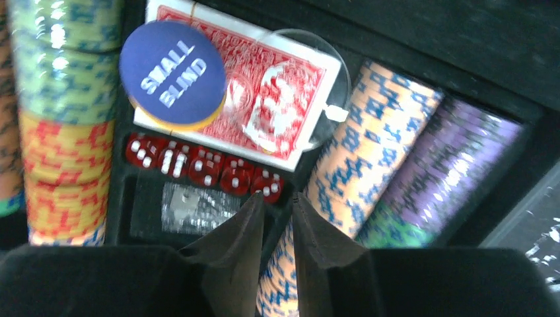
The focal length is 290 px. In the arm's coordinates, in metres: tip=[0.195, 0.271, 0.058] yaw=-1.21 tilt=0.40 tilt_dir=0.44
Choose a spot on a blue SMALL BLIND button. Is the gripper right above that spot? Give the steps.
Blue SMALL BLIND button: at (173, 73)
Going straight down, the gripper lands at: (277, 176)
Error right in the picture ≈ -0.046 m
Error up in the picture ≈ 0.061 m
Picture right, in the arm's axes = (cos(yaw), sin(yaw)) = (cos(-1.21), sin(-1.21)) = (0.353, -0.936)
Picture up, in the arm's axes = (-sin(yaw), cos(yaw)) = (0.936, 0.353)
Move = error right × picture right + error up × picture up = -0.046 × (0.353, -0.936) + 0.061 × (0.936, 0.353) = (0.041, 0.065) m
Goal = tip + move = (0.195, 0.271) + (0.041, 0.065) = (0.236, 0.336) m
Distance to move = √(0.041² + 0.065²) = 0.077 m
Lined up (within 0.02 m)? 0.077 ≥ 0.02, so no
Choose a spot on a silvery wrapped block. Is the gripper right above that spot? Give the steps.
Silvery wrapped block: at (192, 208)
Going straight down, the gripper lands at: (277, 176)
Error right in the picture ≈ -0.059 m
Error up in the picture ≈ -0.034 m
Picture right, in the arm's axes = (cos(yaw), sin(yaw)) = (cos(-1.21), sin(-1.21)) = (0.353, -0.936)
Picture up, in the arm's axes = (-sin(yaw), cos(yaw)) = (0.936, 0.353)
Move = error right × picture right + error up × picture up = -0.059 × (0.353, -0.936) + (-0.034) × (0.936, 0.353) = (-0.053, 0.043) m
Goal = tip + move = (0.195, 0.271) + (-0.053, 0.043) = (0.142, 0.314) m
Distance to move = √((-0.053)² + 0.043²) = 0.068 m
Lined up (within 0.02 m)? 0.068 ≥ 0.02, so no
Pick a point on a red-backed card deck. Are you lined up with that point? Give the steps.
Red-backed card deck: at (277, 99)
Going straight down, the gripper lands at: (277, 176)
Error right in the picture ≈ 0.001 m
Error up in the picture ≈ 0.048 m
Picture right, in the arm's axes = (cos(yaw), sin(yaw)) = (cos(-1.21), sin(-1.21)) = (0.353, -0.936)
Picture up, in the arm's axes = (-sin(yaw), cos(yaw)) = (0.936, 0.353)
Move = error right × picture right + error up × picture up = 0.001 × (0.353, -0.936) + 0.048 × (0.936, 0.353) = (0.045, 0.016) m
Goal = tip + move = (0.195, 0.271) + (0.045, 0.016) = (0.240, 0.287) m
Distance to move = √(0.045² + 0.016²) = 0.048 m
Lined up (within 0.02 m)? 0.048 ≥ 0.02, so no
